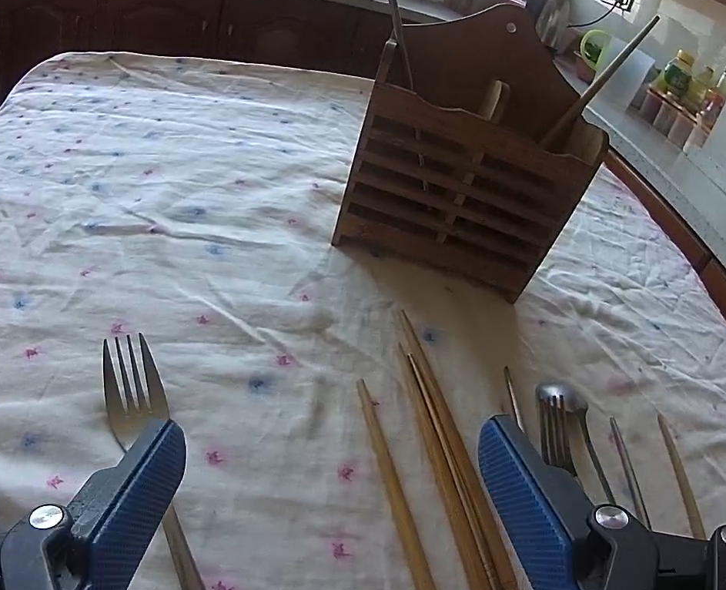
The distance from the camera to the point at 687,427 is 29 cm.
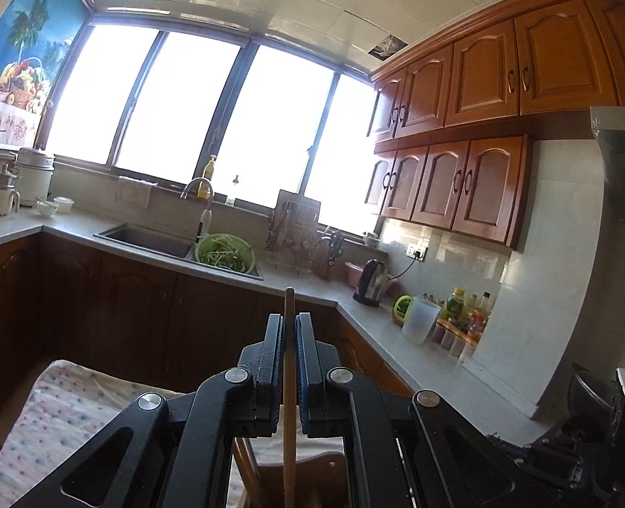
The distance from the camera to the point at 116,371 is 105 cm.
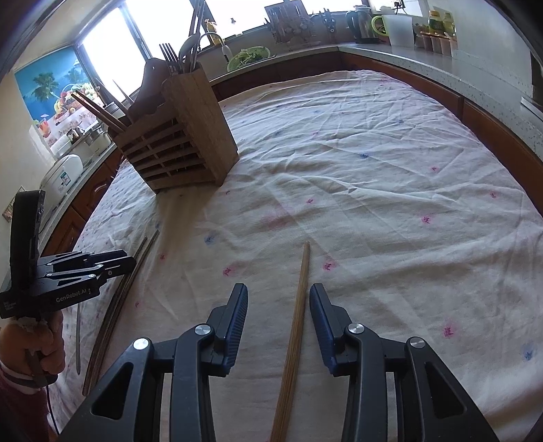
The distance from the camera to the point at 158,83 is 20 cm.
